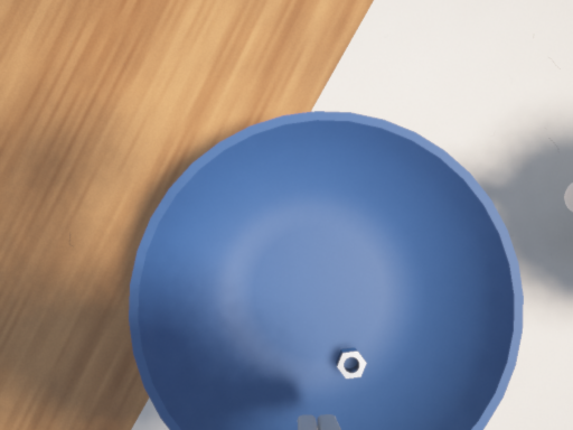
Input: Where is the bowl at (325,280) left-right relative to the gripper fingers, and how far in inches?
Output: 0.2 in right
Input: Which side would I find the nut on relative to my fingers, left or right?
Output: Right
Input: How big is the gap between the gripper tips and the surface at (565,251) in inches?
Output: 4.8 in
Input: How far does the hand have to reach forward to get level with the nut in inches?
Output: 0.8 in
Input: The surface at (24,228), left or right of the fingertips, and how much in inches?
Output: 4.6 in left
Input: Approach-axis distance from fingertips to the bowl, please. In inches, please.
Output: 1.0 in
